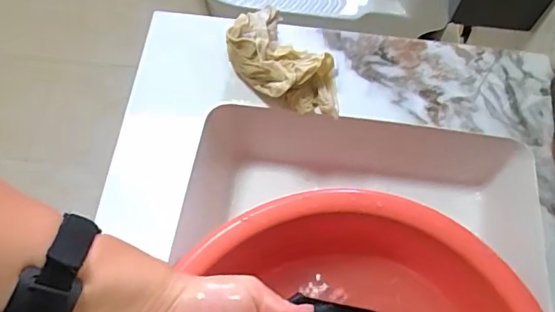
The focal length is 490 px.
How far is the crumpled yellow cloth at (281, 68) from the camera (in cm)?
46.4
